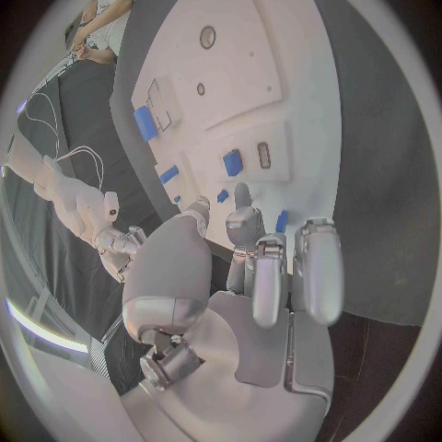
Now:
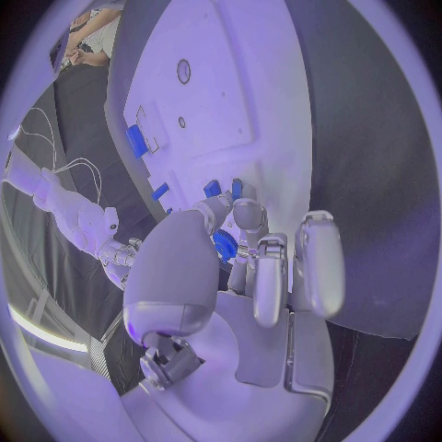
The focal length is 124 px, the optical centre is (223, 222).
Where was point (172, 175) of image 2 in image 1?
[183, 156]
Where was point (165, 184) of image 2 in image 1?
[174, 167]
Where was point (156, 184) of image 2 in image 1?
[163, 171]
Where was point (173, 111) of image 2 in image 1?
[191, 80]
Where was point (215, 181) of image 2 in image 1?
[236, 151]
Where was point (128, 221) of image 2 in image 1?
[131, 220]
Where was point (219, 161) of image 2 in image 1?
[242, 127]
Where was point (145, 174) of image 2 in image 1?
[152, 162]
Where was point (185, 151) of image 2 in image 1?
[202, 122]
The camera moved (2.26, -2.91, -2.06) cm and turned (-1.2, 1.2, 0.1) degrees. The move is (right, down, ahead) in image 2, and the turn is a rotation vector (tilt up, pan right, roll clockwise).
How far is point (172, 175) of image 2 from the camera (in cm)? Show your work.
In image 1: (183, 156)
Lens distortion: too large to triangulate
Depth by eye: about 22.7 cm
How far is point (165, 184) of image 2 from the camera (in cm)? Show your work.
In image 1: (174, 167)
Lens distortion: too large to triangulate
Depth by eye: about 24.6 cm
